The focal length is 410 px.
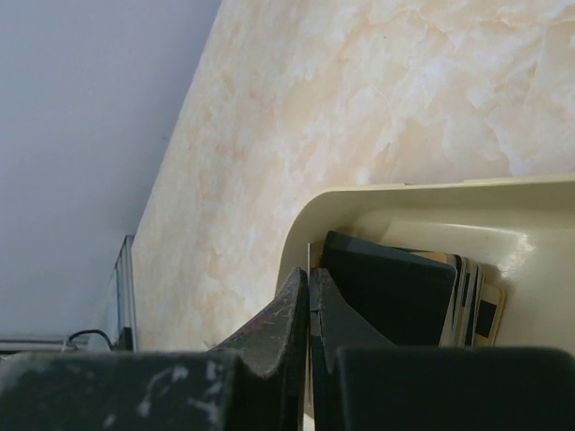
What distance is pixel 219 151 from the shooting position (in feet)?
1.484

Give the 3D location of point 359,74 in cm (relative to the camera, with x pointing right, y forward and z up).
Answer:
(4.7, 25.9, 9.1)

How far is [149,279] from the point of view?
0.606m

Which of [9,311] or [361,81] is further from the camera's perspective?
[9,311]

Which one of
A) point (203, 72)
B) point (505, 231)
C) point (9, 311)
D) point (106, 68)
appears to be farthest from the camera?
point (9, 311)

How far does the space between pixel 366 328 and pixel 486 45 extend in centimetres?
15.7

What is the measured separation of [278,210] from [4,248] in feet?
2.058

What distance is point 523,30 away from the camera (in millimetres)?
164

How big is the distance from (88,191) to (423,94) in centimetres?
64.8

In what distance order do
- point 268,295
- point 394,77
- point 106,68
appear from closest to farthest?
point 394,77 < point 268,295 < point 106,68

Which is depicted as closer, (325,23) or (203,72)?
(325,23)

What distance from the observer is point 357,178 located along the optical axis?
9.49 inches

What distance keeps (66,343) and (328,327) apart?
0.921 m

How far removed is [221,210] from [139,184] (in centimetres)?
37.3

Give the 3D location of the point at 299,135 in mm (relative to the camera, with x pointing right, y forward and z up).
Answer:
(10, 310, 60)

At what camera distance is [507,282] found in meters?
0.148

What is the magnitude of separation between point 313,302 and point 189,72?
0.613 metres

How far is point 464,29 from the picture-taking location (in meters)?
0.192

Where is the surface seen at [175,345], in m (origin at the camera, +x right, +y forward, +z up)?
(-0.121, 0.454, -0.142)

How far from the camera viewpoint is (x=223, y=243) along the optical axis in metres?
0.393

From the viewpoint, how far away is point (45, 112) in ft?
2.046

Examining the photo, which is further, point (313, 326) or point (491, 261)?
point (491, 261)

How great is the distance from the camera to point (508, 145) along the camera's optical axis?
16.0 cm
